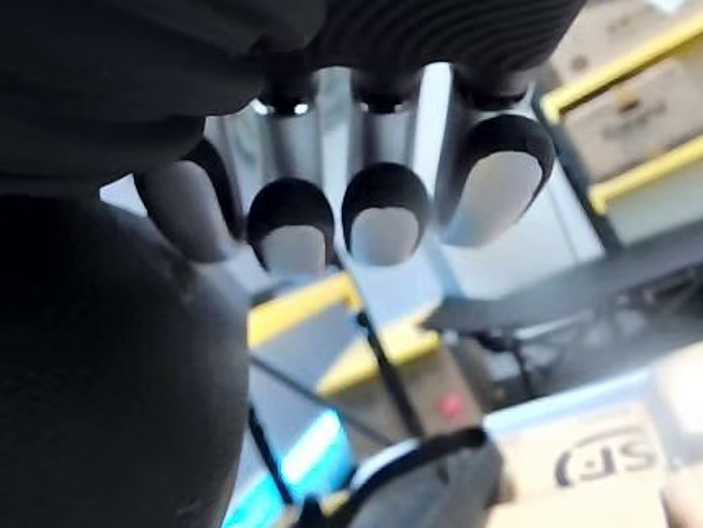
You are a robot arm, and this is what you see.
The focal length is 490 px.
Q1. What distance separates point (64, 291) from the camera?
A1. 0.068 meters

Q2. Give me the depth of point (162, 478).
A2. 0.072 meters

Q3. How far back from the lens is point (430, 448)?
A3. 0.485 meters

